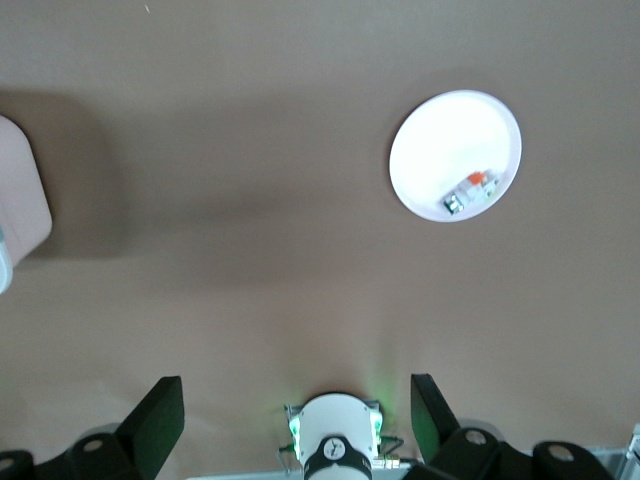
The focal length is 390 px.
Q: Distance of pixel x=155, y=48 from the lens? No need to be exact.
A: Around 0.50m.
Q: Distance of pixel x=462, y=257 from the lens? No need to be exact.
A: Around 0.63m.
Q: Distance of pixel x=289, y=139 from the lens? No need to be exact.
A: Around 0.55m.
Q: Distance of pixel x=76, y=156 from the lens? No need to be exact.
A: Around 0.55m.
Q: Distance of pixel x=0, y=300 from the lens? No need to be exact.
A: Around 0.66m.
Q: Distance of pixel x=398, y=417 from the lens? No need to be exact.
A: Around 0.80m.
